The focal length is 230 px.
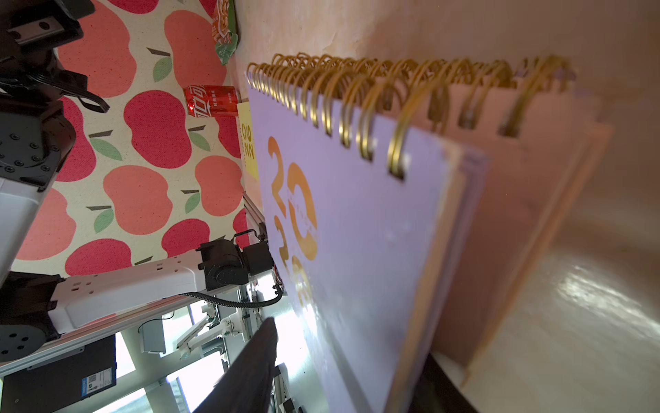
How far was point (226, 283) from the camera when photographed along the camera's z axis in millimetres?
451

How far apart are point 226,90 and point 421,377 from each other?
0.62m

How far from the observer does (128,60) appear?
54.7 cm

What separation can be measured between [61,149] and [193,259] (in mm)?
239

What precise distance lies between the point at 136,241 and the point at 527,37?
0.89m

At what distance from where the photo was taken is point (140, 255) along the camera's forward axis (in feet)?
2.25

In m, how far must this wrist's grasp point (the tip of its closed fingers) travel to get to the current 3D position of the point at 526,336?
0.11

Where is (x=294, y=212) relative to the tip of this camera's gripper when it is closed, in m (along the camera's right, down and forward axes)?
(-0.020, -0.044, 0.028)

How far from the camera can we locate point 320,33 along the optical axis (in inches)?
8.86

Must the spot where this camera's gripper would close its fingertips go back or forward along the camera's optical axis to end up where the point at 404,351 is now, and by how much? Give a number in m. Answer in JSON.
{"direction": "back", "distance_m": 0.032}

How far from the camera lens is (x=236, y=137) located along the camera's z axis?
72.9cm

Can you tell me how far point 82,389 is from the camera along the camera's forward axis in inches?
27.63

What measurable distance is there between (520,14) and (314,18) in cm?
18.7

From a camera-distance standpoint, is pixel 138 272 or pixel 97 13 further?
pixel 97 13

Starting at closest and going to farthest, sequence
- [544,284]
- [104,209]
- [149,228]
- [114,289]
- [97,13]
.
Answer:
1. [544,284]
2. [114,289]
3. [97,13]
4. [104,209]
5. [149,228]

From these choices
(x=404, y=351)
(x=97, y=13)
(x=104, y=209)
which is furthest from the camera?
(x=104, y=209)

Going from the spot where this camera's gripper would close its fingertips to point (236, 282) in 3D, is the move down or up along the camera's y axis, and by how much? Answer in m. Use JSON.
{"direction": "down", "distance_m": 0.102}

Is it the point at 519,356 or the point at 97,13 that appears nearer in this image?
the point at 519,356

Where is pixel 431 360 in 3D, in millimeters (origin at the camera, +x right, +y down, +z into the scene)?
(32, 48, 74)

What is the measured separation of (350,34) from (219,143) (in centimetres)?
63.3

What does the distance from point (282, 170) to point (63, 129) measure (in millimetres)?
340

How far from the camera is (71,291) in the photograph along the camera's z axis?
34.0cm

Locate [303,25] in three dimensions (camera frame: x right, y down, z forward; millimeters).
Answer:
(-30, -175, 249)

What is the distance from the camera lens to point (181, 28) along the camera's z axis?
58.2 centimetres

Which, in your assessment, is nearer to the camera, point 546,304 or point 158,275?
point 546,304

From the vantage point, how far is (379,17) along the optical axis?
162 mm

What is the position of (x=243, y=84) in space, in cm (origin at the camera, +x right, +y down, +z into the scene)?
(-19.8, -24.1, 51.8)
